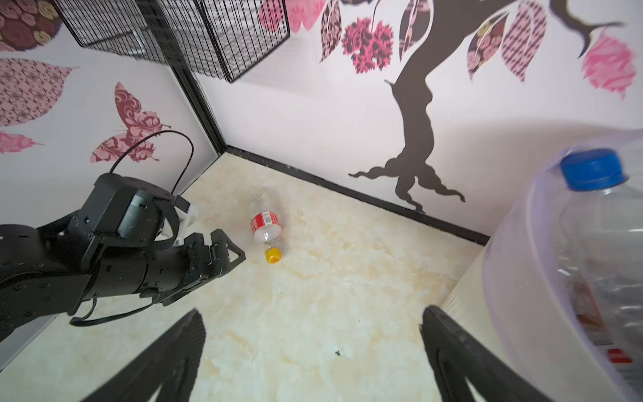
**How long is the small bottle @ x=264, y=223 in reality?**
15.3 cm

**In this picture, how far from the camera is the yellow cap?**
45.0 cm

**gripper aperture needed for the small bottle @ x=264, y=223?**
5.9 cm

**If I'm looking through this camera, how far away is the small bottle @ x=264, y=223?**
47.3 cm

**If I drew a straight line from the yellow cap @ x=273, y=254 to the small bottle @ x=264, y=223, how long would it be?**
6.3 cm

